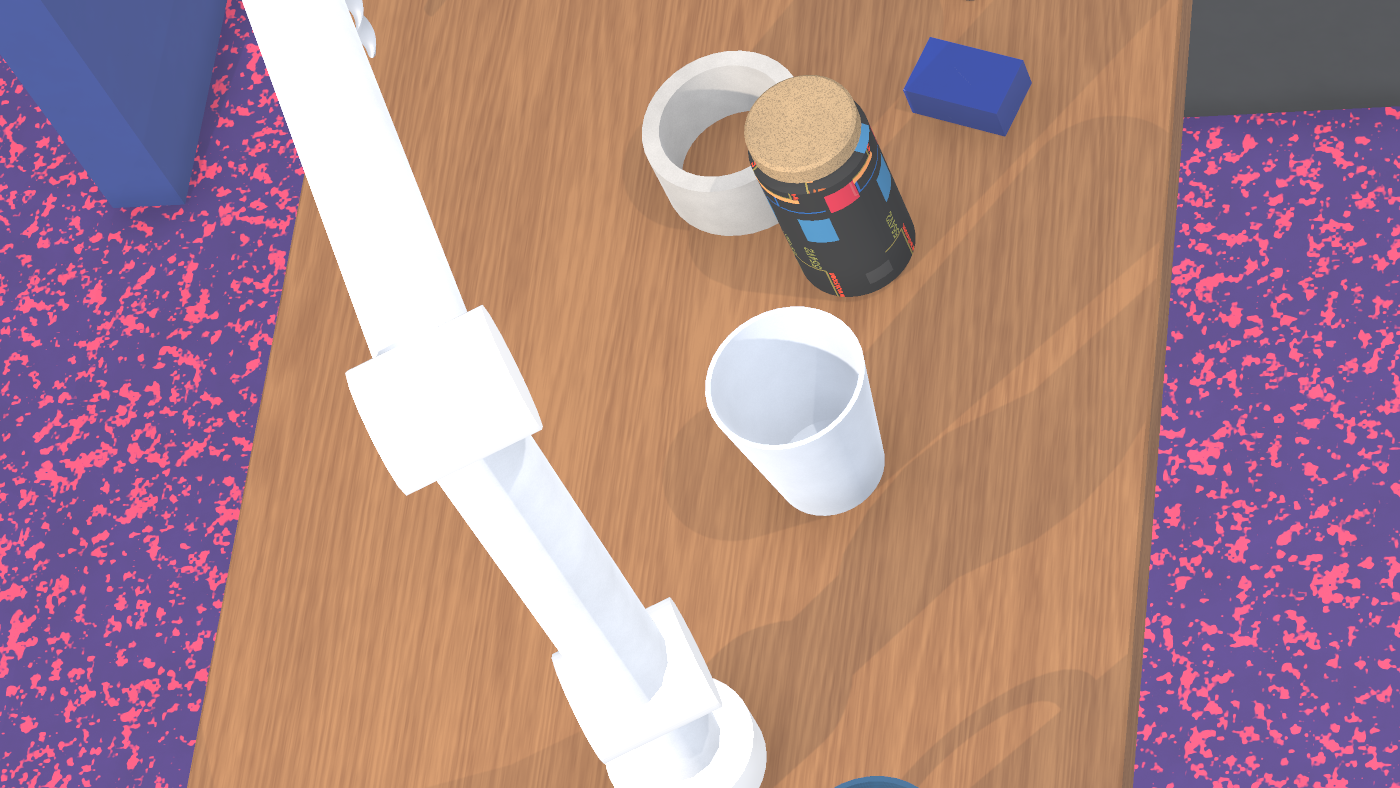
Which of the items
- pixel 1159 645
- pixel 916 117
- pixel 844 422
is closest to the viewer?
pixel 844 422

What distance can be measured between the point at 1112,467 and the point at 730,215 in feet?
0.92

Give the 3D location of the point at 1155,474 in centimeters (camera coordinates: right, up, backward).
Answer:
(25.0, -4.4, -233.7)

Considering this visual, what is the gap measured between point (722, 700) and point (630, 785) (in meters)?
0.07

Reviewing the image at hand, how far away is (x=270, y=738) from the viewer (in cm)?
238.0

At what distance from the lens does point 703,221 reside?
2458mm

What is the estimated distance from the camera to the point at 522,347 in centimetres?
246.5

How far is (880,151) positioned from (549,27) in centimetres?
30.4

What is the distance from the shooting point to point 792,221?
235.3cm

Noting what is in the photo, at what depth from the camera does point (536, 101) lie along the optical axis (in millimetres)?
2551

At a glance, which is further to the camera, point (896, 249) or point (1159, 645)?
point (1159, 645)

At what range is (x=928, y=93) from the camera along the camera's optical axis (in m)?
2.44

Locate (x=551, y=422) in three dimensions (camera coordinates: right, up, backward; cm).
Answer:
(-8.5, -1.6, -243.3)

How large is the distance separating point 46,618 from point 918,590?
4.634 feet

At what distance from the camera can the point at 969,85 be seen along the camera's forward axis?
2.44 meters

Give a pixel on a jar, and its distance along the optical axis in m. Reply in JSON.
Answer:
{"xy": [829, 186], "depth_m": 2.318}

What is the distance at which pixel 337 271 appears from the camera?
99.56 inches

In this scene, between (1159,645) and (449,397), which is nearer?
(449,397)
